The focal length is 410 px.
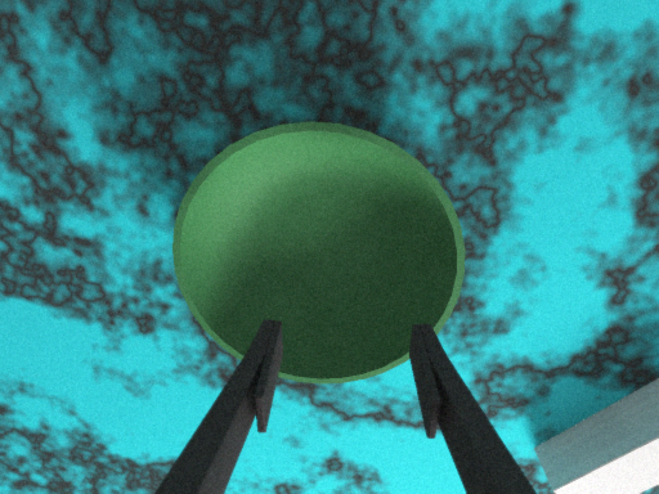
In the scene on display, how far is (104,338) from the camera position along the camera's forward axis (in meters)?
0.227

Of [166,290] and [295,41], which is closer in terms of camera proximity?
[295,41]

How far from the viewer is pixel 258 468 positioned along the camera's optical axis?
10.38 inches

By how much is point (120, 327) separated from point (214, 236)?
9.1 cm

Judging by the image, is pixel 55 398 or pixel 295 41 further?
pixel 55 398

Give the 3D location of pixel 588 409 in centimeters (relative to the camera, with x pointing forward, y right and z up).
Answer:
(22.6, 14.3, -9.0)

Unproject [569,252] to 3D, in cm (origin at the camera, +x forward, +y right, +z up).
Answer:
(18.8, 11.0, -0.3)

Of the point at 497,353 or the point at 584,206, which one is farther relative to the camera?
the point at 497,353

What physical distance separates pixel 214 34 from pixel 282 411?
19.8 cm

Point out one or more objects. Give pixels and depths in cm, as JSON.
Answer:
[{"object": "bowl", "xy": [319, 248], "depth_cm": 19.1}, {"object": "block", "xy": [608, 449], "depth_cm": 20.9}]

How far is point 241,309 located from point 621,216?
0.573ft

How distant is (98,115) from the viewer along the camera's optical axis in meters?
0.176

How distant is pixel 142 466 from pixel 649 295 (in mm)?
310

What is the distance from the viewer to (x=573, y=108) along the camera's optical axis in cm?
16.3

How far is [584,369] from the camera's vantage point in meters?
0.215

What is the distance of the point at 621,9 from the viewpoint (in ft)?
0.486

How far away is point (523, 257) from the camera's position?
0.626ft

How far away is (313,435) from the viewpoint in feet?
0.813
